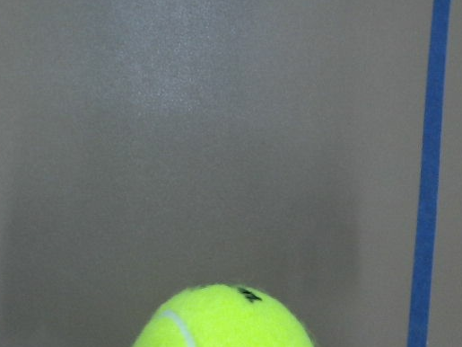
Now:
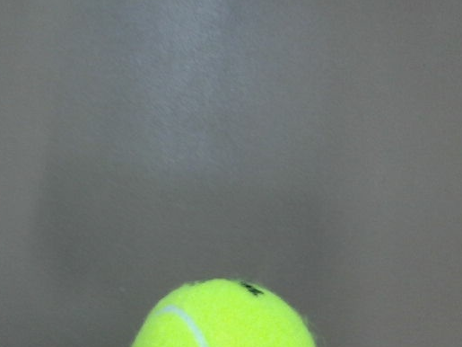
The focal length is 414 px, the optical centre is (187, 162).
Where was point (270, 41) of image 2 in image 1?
out of view
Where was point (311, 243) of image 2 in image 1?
[185, 153]
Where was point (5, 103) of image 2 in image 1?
out of view
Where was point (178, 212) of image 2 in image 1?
[13, 103]
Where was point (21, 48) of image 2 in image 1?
out of view
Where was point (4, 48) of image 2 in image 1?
out of view
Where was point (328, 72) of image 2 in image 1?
out of view
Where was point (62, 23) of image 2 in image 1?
out of view
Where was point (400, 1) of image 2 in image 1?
out of view
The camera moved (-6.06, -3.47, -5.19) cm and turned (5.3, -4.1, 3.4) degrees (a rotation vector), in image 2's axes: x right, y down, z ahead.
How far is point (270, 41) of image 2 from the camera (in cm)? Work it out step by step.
In image 1: out of view, so can't triangulate
Depth ~ 27.4 cm
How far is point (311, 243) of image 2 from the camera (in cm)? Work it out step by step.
In image 1: (185, 153)
Lens distortion: small
With the camera's turn undone = (185, 153) rotated by (-5.3, 4.1, -3.4) degrees = (215, 191)
Disparity in x = 215 - 311 = -96 px
Pixels from centre = 215 - 187 = 28 px
Depth = (focal length * move right - pixels from centre * move ahead) / disparity = (414 * (-6.06) - 28 * (-5.19)) / (-96) = (-2508.84 - (-145.32)) / (-96) = -2363.52 / (-96) = 24.6 cm
